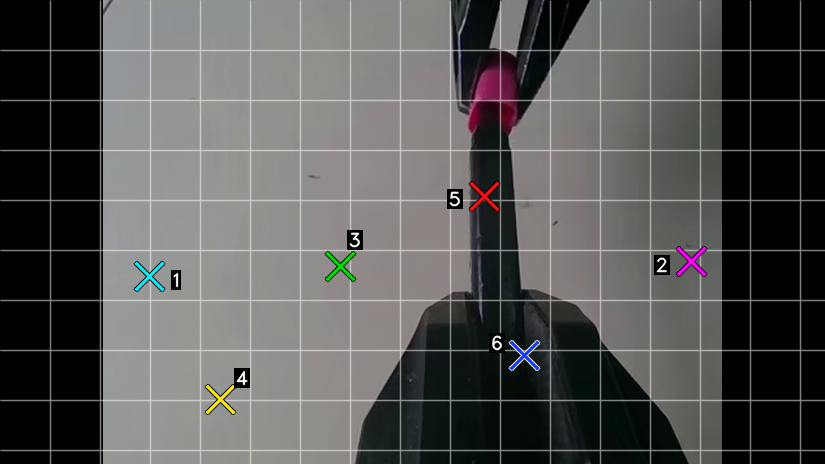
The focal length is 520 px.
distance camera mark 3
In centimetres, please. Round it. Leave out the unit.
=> 18
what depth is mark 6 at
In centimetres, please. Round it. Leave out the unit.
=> 8
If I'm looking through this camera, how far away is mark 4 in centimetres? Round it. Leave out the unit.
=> 15
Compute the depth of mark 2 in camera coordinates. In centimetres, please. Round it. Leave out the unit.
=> 17
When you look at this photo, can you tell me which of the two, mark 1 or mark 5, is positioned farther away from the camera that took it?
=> mark 1
